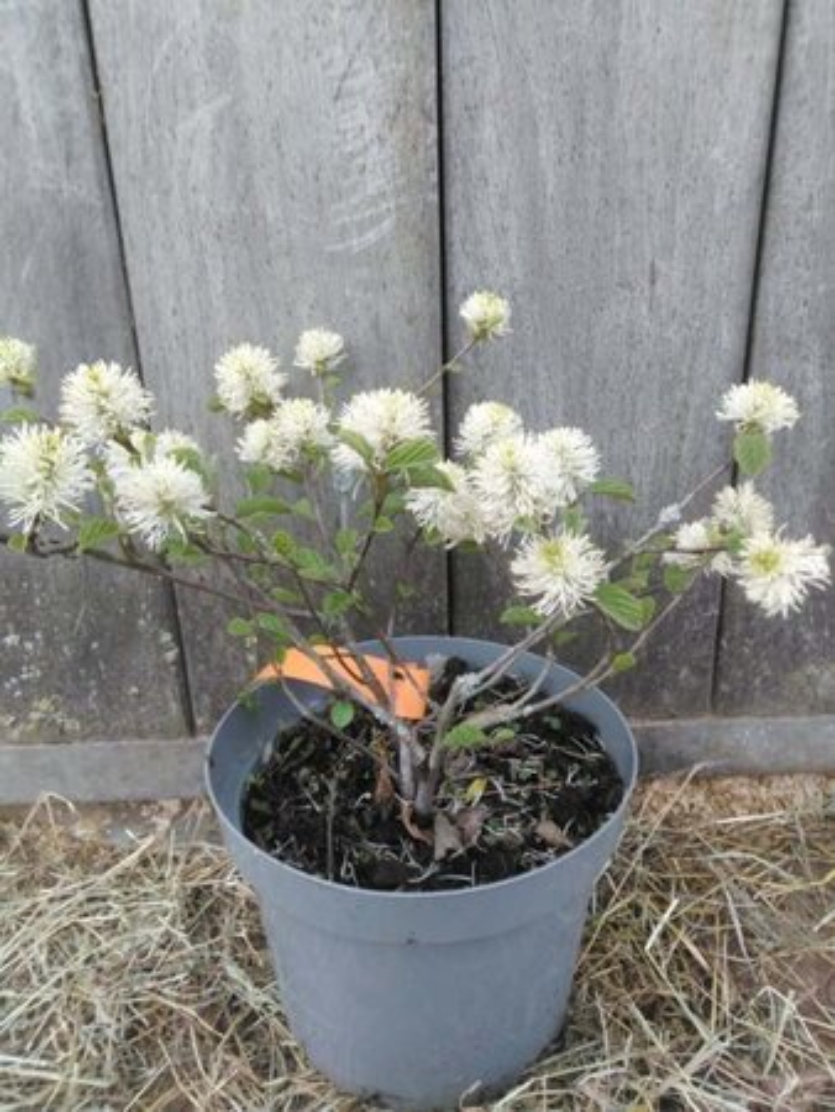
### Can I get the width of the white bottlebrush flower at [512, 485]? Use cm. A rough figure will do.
4 cm.

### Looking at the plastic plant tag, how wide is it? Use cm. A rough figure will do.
2 cm.

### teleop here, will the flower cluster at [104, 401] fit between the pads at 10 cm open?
Yes.

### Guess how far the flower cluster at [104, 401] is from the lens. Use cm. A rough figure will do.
85 cm.

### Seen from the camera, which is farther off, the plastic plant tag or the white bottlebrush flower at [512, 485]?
The plastic plant tag.

